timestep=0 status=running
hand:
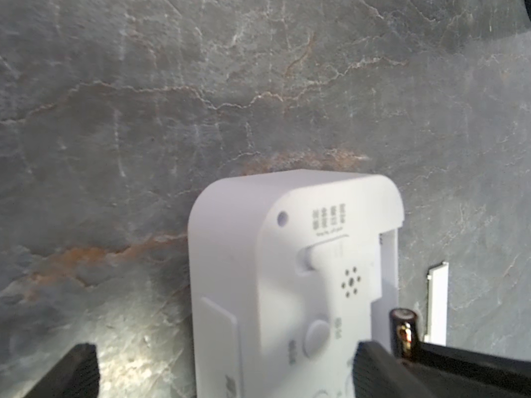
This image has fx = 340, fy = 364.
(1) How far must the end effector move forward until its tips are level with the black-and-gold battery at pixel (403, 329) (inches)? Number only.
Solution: 0.6
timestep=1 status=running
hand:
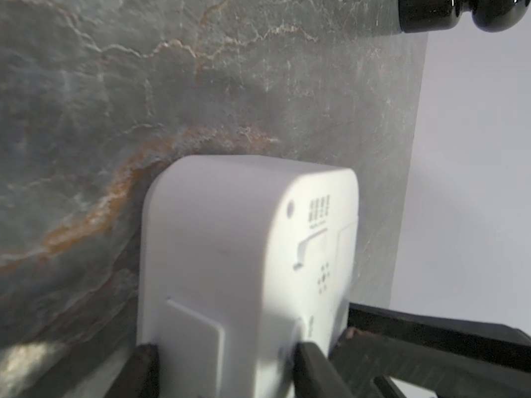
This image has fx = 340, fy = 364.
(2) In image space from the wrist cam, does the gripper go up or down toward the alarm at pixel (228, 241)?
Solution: up
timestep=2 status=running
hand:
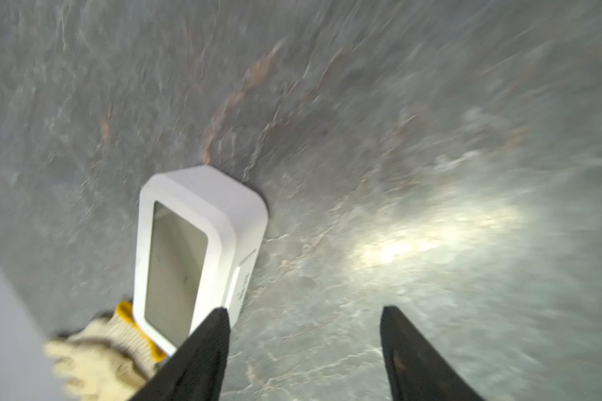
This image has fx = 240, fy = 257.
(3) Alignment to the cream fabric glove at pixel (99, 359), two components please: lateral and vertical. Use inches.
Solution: 10.3 to the left; 9.3 down
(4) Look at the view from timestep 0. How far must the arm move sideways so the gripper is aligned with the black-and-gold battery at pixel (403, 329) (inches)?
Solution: 2.4 to the right
